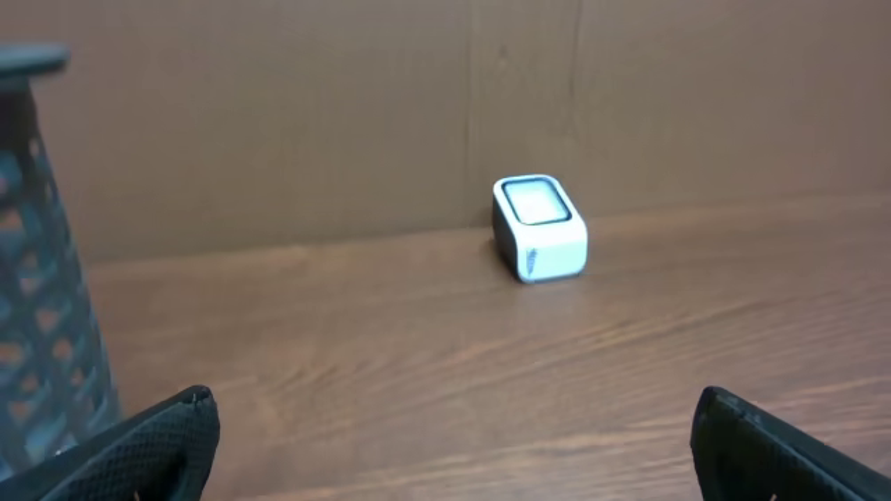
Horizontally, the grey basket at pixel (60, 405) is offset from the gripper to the left.
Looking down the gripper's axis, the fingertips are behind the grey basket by 3.7 in.
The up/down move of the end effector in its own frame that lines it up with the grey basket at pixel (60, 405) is 3.7 in down.
